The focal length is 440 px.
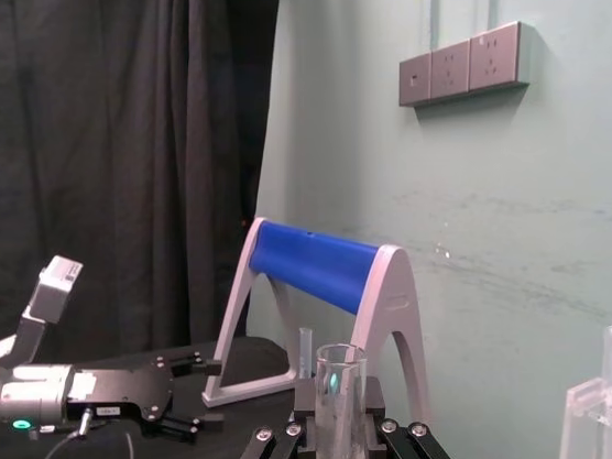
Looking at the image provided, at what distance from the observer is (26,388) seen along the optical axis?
39.9 cm

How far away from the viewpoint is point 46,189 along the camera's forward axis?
114.2cm

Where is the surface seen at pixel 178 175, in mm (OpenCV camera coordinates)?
(-316, -134, 1083)

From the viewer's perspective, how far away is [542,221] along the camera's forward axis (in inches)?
26.03

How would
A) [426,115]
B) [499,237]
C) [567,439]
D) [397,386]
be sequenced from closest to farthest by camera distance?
1. [567,439]
2. [499,237]
3. [426,115]
4. [397,386]

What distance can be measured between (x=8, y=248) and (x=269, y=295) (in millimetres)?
765

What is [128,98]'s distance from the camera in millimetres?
1166

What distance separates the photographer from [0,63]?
3.508 feet

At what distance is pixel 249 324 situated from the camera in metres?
1.60

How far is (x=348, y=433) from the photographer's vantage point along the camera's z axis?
0.480 feet

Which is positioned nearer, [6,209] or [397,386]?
[397,386]

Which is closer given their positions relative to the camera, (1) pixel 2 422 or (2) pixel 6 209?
(1) pixel 2 422

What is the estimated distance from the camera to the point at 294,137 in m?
1.33

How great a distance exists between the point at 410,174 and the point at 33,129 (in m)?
0.95

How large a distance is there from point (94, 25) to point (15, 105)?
28.2 cm

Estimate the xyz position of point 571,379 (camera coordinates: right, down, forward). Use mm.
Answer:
(396, 223, 630)

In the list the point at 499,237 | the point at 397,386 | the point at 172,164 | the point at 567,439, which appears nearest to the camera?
the point at 567,439

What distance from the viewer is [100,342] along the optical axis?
4.056ft

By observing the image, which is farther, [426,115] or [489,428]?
[426,115]

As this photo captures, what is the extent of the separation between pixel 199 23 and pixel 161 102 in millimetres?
226

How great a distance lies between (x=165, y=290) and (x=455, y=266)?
2.320ft

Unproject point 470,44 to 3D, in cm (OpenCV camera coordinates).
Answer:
(27.2, -30.5, 71.4)

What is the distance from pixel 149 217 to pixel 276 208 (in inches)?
17.16
